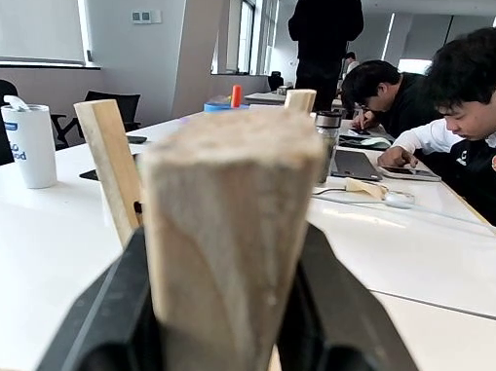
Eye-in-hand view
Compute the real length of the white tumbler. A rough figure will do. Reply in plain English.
That's around 7 inches.
